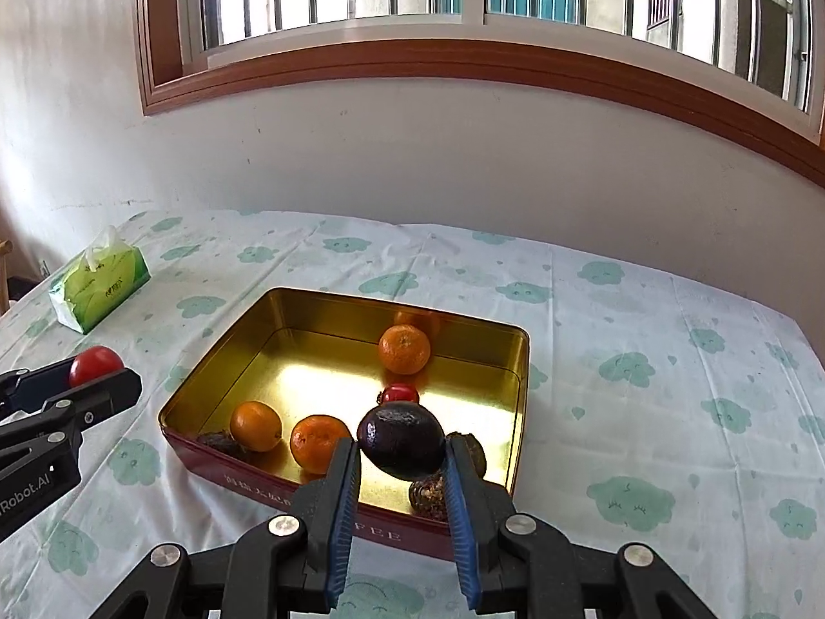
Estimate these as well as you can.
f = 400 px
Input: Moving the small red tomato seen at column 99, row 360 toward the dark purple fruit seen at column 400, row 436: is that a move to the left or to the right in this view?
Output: Right.
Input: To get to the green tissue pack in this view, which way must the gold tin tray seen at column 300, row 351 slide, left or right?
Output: Left.
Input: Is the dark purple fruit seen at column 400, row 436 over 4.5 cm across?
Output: No.
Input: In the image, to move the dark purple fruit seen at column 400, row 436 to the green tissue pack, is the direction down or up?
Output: Up.
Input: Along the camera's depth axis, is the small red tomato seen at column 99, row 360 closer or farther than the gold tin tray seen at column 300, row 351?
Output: Closer.
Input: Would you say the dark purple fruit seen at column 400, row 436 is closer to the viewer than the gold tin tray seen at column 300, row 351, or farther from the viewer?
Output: Closer.
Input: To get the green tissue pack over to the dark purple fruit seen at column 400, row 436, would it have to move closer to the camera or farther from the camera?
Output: Closer.
